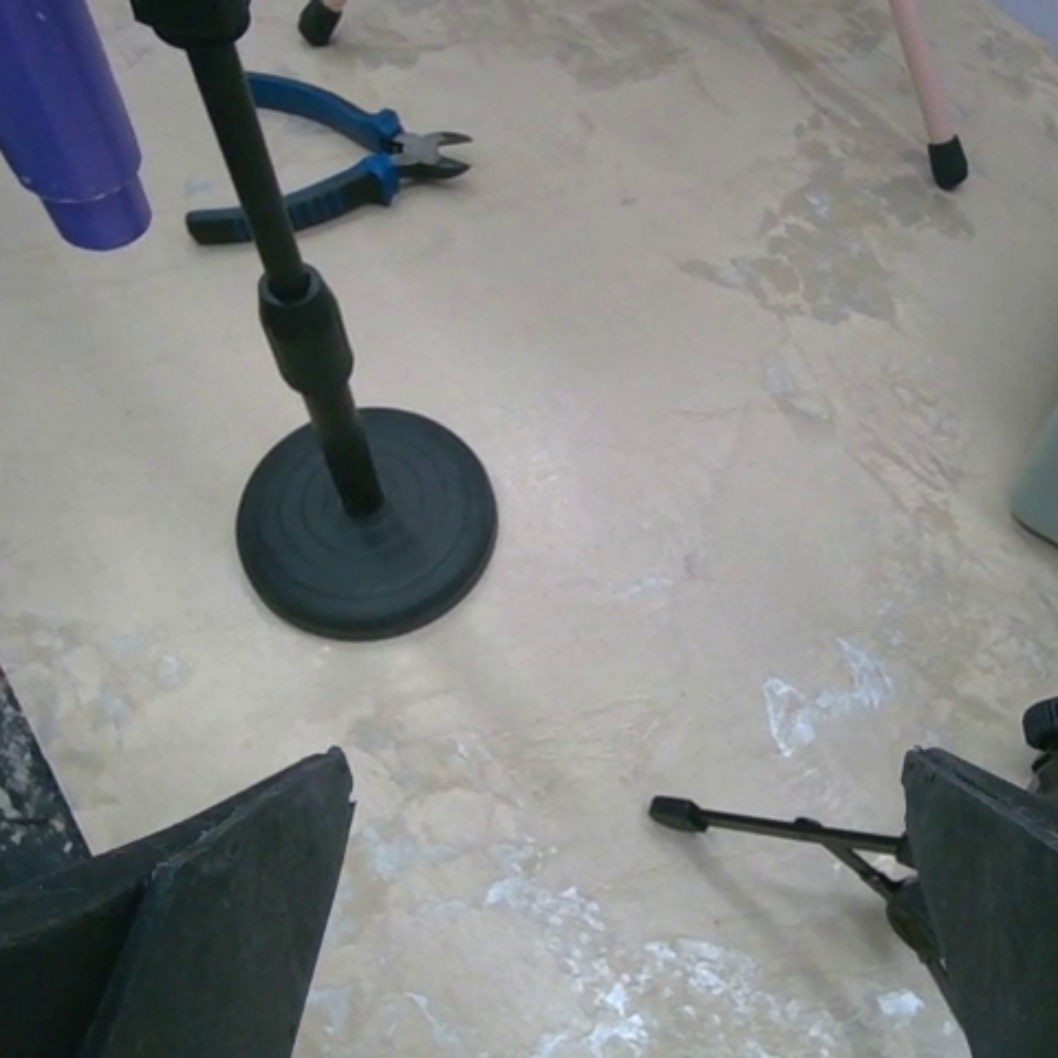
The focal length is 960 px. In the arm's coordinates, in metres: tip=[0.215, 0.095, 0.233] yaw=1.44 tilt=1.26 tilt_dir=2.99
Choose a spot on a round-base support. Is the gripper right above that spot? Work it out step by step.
Round-base support: at (360, 578)
Where the gripper would land: (593, 960)
Offset right in the picture ≈ -0.098 m
Offset up in the picture ≈ 0.144 m
Picture right, in the arm's axes = (cos(yaw), sin(yaw)) = (cos(1.44), sin(1.44)) = (0.130, 0.991)
Picture up, in the arm's axes = (-sin(yaw), cos(yaw)) = (-0.991, 0.130)
Move = offset right * picture right + offset up * picture up = -0.098 * (0.130, 0.991) + 0.144 * (-0.991, 0.130) = (-0.155, -0.078) m
New position = tip + move = (0.215, 0.095) + (-0.155, -0.078) = (0.060, 0.017) m
Length of the move = sqrt((-0.155)^2 + (-0.078)^2) = 0.174 m
Lined up (within 0.02 m)? 0.174 >= 0.02, so no
